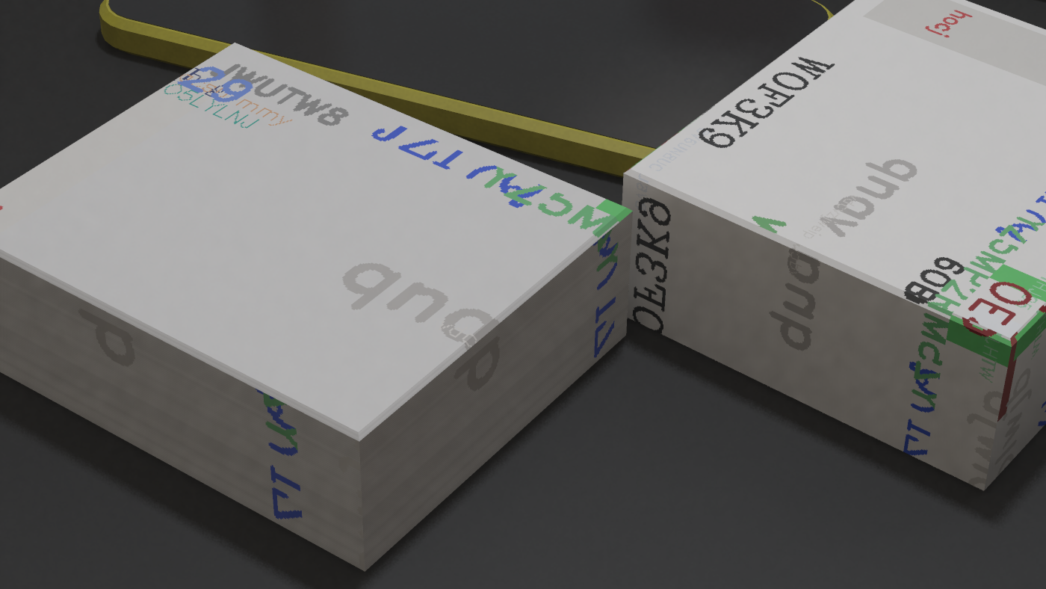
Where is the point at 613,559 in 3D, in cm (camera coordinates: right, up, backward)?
(1.4, -4.1, -33.8)

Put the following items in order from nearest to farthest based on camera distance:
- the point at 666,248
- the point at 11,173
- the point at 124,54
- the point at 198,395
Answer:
the point at 198,395 → the point at 666,248 → the point at 11,173 → the point at 124,54

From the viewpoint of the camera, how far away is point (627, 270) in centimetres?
37.1

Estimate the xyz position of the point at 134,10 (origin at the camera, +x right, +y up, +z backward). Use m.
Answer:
(-0.079, 0.058, -0.449)

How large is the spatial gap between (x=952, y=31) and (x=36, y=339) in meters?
0.172

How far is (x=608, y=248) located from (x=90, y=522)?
94mm

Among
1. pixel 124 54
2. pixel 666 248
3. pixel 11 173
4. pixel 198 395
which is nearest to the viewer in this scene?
pixel 198 395

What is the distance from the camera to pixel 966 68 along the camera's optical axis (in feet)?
1.289

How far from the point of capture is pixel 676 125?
0.418m

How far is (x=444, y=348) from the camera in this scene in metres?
0.334

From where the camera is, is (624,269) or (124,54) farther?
(124,54)

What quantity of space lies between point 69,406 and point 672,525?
0.330 feet

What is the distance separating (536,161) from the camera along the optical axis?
1.388ft

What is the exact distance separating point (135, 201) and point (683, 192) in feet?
0.294

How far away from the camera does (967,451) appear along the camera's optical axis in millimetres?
348

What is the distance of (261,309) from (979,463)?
0.115 m

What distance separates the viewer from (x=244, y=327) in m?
0.337

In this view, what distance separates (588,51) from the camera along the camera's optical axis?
1.440ft

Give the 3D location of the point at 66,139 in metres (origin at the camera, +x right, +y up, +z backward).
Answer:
(-0.088, 0.030, -0.427)

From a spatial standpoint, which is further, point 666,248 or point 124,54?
point 124,54

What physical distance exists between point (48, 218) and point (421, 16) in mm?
115

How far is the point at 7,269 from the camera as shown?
0.353 metres
